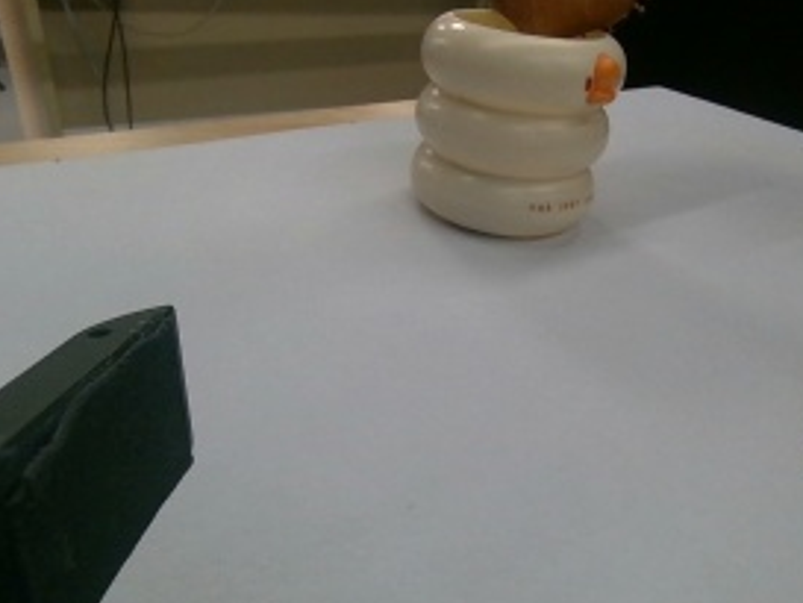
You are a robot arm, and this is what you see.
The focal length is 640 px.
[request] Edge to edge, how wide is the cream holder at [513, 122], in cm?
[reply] Around 9.6 centimetres, I'd say.
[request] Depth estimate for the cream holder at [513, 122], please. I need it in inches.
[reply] I'd say 12.0 inches.
